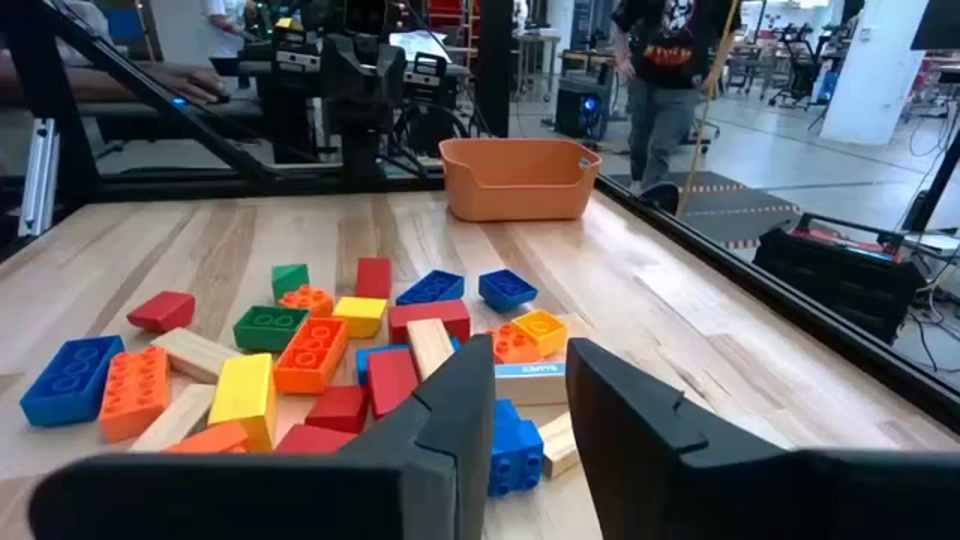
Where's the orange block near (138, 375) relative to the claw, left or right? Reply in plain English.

left

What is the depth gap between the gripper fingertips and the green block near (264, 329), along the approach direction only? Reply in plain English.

I'd say 8.8 inches.

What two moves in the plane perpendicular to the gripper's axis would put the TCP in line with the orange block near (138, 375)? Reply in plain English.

Go 9.2 inches left and 4.4 inches down.

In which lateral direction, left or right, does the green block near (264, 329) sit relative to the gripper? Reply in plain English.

My answer: left.

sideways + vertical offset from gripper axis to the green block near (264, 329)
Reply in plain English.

Go 6.9 inches left and 4.2 inches down.

